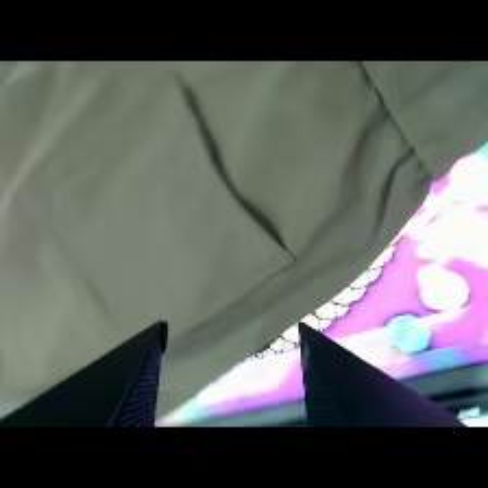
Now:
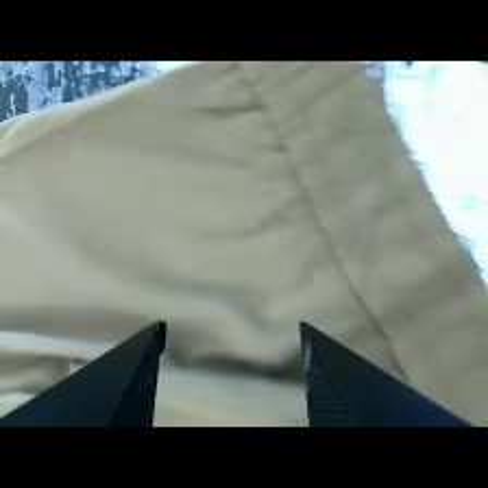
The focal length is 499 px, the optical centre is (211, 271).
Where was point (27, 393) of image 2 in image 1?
[34, 265]
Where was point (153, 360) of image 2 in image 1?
on the gripper
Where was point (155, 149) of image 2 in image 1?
out of view
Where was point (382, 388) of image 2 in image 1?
on the gripper
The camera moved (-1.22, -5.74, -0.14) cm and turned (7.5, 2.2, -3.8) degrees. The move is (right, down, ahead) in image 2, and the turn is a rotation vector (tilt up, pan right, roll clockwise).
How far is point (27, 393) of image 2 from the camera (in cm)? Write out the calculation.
Match in image 1: (34, 265)
Lens distortion: small
Corrected for the turn = (34, 265) rotated by (-7.5, -2.2, 3.8) degrees = (10, 318)
Shift in y = 318 - 393 = -75 px
Pixels from centre = 318 - 271 = 47 px
Depth = (focal length * move down - pixels from centre * move ahead) / shift = (499 * (-5.74) - 47 * (-0.14)) / (-75) = (-2864.26 - (-6.58)) / (-75) = -2857.68 / (-75) = 38.1 cm
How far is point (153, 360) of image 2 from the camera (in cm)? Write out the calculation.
Match in image 1: it moves with the camera, so can't triangulate
Depth by eye ≈ 15.0 cm
